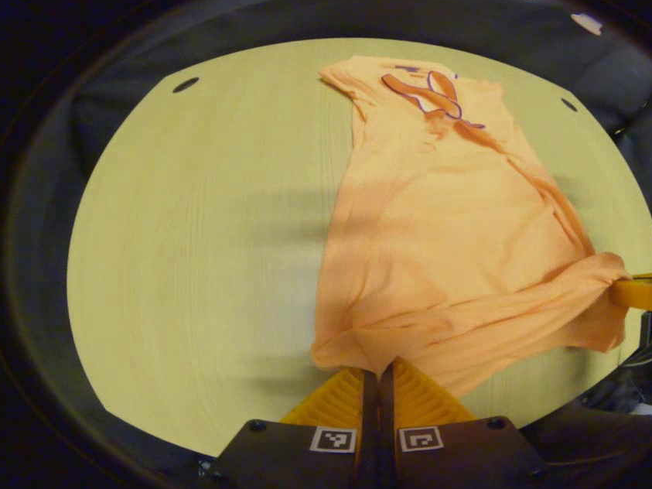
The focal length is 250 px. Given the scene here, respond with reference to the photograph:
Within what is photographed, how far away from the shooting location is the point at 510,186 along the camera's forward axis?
22.4 cm

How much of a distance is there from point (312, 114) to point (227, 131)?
4.94 inches

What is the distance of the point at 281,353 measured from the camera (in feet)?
0.641

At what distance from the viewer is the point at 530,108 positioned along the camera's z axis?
0.278 metres

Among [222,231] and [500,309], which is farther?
[222,231]

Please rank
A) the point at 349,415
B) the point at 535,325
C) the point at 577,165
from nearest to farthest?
the point at 349,415, the point at 535,325, the point at 577,165

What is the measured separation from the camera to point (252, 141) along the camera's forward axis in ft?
0.943

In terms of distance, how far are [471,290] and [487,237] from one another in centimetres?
6.6

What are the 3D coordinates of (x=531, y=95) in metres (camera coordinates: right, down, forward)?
(0.406, -0.384, 0.293)

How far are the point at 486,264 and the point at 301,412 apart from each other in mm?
210

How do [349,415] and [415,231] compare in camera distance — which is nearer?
[349,415]

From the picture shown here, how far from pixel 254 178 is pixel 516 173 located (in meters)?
0.312

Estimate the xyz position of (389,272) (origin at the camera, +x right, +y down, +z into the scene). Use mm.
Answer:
(53, 27, 203)

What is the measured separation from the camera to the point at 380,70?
0.307 m

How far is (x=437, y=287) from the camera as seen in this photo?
7.63 inches

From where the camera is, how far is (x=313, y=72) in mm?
343

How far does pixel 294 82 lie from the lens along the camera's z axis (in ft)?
1.104

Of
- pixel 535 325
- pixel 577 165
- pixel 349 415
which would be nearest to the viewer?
pixel 349 415

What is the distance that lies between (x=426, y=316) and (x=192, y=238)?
24.5 cm

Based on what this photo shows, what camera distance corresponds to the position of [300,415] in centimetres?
8.0

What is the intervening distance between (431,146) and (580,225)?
222 mm

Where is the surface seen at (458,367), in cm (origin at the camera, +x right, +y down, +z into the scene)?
(10.5, 11.7, 16.0)

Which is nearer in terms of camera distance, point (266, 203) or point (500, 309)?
point (500, 309)
